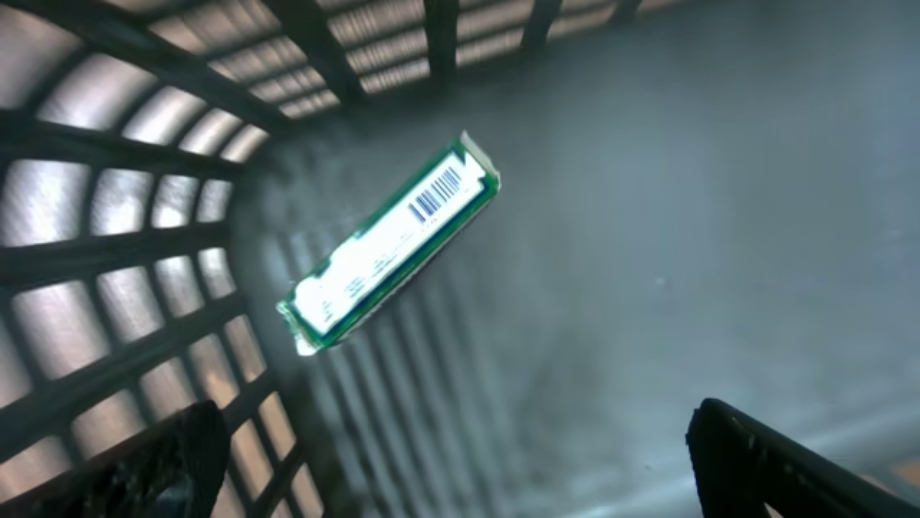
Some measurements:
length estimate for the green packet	10.0 cm
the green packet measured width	2.7 cm
